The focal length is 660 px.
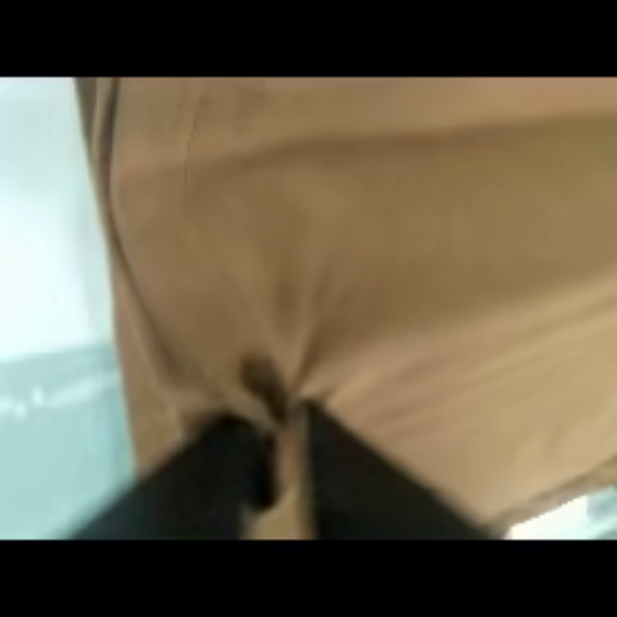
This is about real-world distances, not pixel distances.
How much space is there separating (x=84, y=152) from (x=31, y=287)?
0.142ft

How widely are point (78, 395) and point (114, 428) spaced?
2.2cm

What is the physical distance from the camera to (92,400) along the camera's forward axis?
0.225m

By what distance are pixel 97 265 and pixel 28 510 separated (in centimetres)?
10.2

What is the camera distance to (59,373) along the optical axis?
0.213m

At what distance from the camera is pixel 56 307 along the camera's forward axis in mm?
200

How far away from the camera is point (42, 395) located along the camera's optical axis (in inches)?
8.46

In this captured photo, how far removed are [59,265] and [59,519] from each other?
10.8 centimetres

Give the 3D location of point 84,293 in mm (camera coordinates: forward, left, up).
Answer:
(201, 62, 8)

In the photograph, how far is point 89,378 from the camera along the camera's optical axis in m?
0.220

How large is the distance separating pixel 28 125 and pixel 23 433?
10.4 cm

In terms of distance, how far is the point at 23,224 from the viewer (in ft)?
0.596

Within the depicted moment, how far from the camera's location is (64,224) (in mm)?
187

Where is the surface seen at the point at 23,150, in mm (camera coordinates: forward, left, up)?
(171, 68, 44)

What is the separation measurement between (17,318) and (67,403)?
39 mm

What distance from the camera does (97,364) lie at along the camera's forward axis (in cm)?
21.8

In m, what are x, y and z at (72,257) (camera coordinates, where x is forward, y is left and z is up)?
(0.194, 0.063, 0.018)

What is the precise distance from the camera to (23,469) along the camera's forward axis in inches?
8.98
